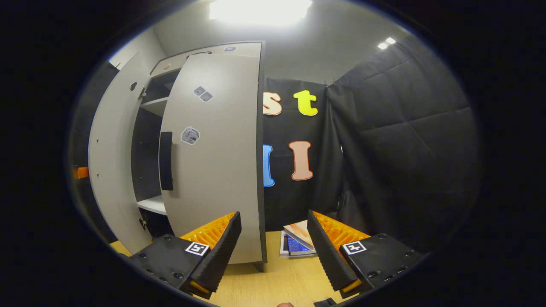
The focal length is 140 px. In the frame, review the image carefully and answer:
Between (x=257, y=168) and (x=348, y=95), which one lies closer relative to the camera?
(x=257, y=168)

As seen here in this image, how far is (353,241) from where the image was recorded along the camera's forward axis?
65 mm

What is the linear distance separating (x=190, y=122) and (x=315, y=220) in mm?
321

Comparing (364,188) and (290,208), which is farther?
(290,208)

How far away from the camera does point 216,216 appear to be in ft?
0.927

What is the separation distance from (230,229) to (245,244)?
0.906 feet

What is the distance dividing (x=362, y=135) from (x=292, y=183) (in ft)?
1.892

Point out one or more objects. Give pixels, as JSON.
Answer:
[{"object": "shoe cabinet", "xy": [149, 128]}]

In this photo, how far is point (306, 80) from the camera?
1051mm

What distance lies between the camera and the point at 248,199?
30.9 cm

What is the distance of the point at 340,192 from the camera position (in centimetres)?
90.4

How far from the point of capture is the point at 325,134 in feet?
3.207

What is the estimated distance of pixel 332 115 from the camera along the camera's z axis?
98.1 cm

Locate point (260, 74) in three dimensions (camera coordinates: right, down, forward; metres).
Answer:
(-0.039, -0.277, 0.334)

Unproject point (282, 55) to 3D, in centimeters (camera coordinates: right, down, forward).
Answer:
(7.8, -104.0, 90.9)

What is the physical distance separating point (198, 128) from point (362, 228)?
102.2 centimetres

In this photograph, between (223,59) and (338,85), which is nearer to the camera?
(223,59)

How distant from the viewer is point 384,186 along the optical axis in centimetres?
53.4
